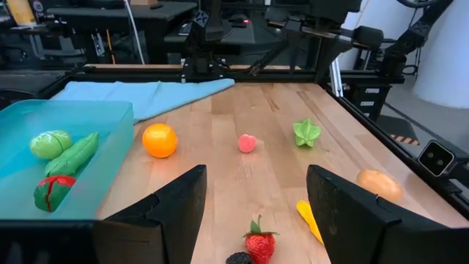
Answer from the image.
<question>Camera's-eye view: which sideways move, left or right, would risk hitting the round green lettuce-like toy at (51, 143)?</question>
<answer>left</answer>
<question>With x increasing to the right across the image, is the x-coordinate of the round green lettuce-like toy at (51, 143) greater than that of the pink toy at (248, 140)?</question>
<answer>no</answer>
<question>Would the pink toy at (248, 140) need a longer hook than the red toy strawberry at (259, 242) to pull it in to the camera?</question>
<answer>yes</answer>
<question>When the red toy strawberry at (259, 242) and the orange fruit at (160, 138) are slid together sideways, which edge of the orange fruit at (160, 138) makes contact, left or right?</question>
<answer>right</answer>
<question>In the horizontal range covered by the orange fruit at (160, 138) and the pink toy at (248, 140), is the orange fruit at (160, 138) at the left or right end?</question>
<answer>left</answer>
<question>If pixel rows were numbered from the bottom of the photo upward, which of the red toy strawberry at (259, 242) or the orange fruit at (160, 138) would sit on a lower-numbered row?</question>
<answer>the red toy strawberry</answer>
